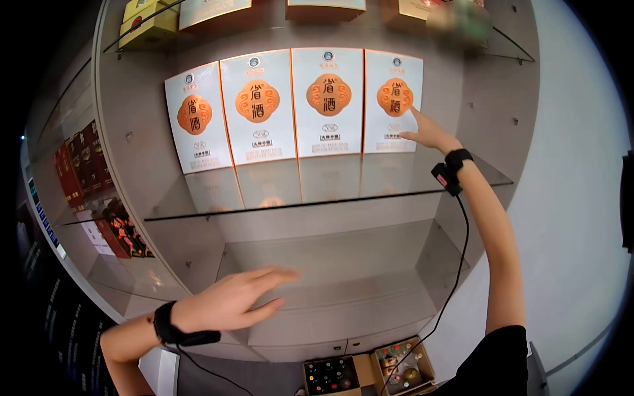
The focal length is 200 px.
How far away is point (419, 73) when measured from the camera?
0.44 metres

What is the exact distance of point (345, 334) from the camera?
821 millimetres

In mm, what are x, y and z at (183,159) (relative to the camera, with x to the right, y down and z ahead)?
(-412, -121, 468)

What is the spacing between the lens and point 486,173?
1.775 ft

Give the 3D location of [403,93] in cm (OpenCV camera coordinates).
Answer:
(20.4, -29.2, 46.4)

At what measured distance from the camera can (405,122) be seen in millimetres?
512

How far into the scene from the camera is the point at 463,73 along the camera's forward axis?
53.5cm

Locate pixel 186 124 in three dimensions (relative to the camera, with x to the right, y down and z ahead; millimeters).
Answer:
(-372, -204, 412)

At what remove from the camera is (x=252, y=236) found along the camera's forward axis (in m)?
0.75

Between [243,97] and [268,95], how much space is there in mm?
62

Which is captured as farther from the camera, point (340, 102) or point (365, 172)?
point (365, 172)

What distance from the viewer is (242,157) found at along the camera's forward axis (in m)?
0.50

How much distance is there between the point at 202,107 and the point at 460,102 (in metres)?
0.89

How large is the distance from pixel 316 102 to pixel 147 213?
49.3 centimetres

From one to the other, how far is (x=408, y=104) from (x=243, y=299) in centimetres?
57.1

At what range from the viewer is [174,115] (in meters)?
0.39

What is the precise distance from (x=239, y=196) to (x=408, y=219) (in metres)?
0.73

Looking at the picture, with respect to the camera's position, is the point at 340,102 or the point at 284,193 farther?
the point at 284,193

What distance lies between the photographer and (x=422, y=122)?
14.12 inches

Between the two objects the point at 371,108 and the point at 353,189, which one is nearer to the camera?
the point at 371,108

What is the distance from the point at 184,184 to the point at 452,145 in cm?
68.3
